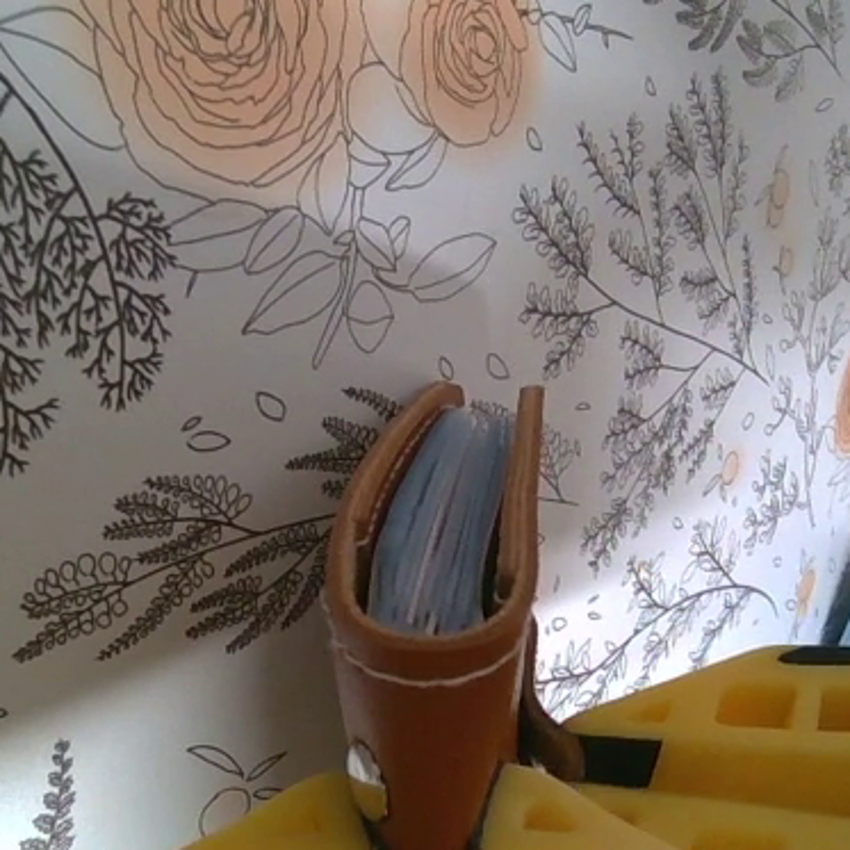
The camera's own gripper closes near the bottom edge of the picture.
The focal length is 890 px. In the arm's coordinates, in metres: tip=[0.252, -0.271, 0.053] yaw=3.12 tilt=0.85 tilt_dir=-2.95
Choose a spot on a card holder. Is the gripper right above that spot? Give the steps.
Card holder: pixel (431, 614)
Going straight down, the gripper lands at: (204, 704)
Error right in the image ≈ -0.001 m
Error up in the image ≈ 0.025 m
Image right, in the arm's axes = (cos(yaw), sin(yaw)) = (cos(3.12), sin(3.12)) = (-1.000, 0.022)
Image up, in the arm's axes = (-sin(yaw), cos(yaw)) = (-0.022, -1.000)
Move = error right * image right + error up * image up = -0.001 * (-1.000, 0.022) + 0.025 * (-0.022, -1.000) = (0.000, -0.025) m
New position = tip + move = (0.252, -0.271) + (0.000, -0.025) = (0.252, -0.296) m
Length of the move = sqrt(0.000^2 + (-0.025)^2) = 0.025 m
Lined up (within 0.02 m)? 0.025 >= 0.02, so no
